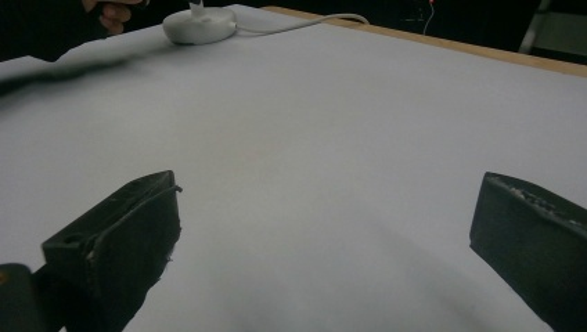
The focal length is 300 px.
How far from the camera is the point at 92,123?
0.297 m

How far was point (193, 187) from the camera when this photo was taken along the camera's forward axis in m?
0.220

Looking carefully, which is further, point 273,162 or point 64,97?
point 64,97

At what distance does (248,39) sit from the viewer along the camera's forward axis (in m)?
0.472

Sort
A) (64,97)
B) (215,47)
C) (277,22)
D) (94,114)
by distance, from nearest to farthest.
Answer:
(94,114)
(64,97)
(215,47)
(277,22)

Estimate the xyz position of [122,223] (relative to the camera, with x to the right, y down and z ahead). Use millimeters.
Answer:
(-38, 13, 66)

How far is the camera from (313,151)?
0.247 m

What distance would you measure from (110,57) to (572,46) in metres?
1.712

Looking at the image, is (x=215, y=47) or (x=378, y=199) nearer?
(x=378, y=199)

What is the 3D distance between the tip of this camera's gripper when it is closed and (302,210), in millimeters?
90

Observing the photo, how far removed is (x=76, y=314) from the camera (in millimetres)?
60

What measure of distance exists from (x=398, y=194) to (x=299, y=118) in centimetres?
12.2

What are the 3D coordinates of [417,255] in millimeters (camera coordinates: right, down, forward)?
(70, 51, 170)

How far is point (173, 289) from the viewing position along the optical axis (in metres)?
0.160

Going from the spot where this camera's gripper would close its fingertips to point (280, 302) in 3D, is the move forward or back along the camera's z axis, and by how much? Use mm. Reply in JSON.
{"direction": "forward", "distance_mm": 40}

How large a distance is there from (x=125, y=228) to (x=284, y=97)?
269 millimetres

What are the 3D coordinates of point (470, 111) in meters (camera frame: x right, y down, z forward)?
(0.167, -0.051, 0.283)

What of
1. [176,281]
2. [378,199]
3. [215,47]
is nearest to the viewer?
[176,281]

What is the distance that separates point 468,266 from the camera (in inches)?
6.41

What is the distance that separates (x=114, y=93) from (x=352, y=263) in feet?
1.083

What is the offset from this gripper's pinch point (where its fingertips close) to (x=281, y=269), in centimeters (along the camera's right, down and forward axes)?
(-1.5, 5.1, 5.4)

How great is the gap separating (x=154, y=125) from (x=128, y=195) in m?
0.236

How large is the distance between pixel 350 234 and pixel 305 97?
178 millimetres

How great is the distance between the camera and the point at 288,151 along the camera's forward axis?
248 millimetres

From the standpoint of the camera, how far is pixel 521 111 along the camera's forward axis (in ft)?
0.919

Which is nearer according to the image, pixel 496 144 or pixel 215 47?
pixel 496 144

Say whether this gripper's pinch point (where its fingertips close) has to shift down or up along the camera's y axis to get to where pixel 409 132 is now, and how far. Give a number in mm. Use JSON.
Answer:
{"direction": "up", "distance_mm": 36}
